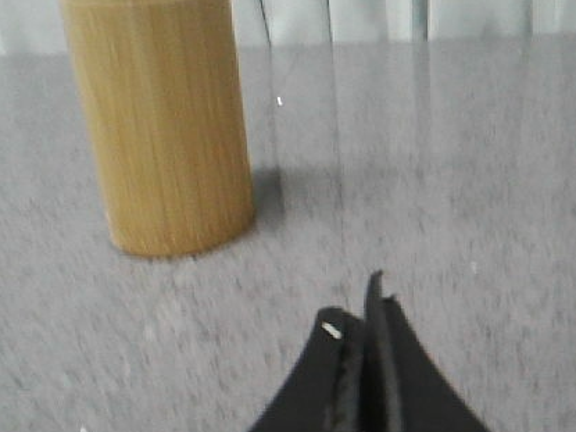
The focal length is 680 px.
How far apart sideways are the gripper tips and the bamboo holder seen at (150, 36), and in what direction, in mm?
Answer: Roughly 94 mm to the left for the bamboo holder seen at (150, 36).
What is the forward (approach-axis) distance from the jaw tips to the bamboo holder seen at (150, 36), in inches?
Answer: 8.4 in from the fingertips.
